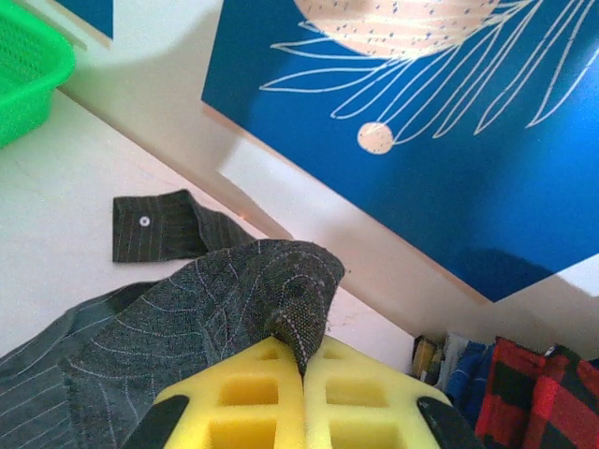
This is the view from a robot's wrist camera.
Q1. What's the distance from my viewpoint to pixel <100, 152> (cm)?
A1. 48.3

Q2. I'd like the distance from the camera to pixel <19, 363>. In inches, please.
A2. 12.1

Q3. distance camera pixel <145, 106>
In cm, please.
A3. 46.9

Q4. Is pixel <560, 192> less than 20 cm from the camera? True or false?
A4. False

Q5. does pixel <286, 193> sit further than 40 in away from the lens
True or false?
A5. False

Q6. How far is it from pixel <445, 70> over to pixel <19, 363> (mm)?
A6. 429

